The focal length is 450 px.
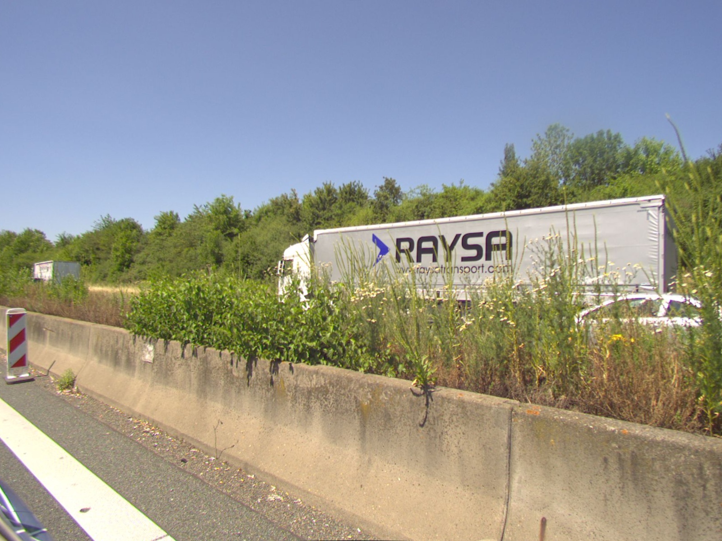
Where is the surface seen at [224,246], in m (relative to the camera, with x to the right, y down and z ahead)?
(-15.78, -2.73, 51.77)

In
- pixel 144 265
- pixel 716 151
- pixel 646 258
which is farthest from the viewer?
pixel 144 265

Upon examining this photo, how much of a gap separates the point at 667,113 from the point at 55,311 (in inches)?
360

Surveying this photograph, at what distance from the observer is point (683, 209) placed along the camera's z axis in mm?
2478

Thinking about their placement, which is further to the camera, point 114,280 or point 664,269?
point 114,280

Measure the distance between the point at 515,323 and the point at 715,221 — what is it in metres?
1.31

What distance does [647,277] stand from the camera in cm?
270

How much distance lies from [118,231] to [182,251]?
84.2 feet

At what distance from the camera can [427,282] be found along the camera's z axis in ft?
11.7

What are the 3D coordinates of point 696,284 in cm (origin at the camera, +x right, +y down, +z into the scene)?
(165, 7, 223)

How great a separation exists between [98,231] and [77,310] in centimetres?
7738

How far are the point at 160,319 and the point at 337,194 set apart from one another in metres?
37.8

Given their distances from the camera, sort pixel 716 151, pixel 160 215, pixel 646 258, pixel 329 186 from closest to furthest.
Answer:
1. pixel 646 258
2. pixel 716 151
3. pixel 329 186
4. pixel 160 215

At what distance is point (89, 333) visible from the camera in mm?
5983

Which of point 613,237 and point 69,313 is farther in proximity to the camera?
point 69,313

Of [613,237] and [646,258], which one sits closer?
[613,237]

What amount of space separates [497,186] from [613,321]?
30.5 metres

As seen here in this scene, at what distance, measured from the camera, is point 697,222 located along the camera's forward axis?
7.04ft

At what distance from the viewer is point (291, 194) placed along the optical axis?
4526cm

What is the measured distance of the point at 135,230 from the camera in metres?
75.2

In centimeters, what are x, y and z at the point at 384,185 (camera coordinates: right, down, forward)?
(188, -655, 3569)

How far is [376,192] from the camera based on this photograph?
115 ft

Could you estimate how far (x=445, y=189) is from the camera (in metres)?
33.2
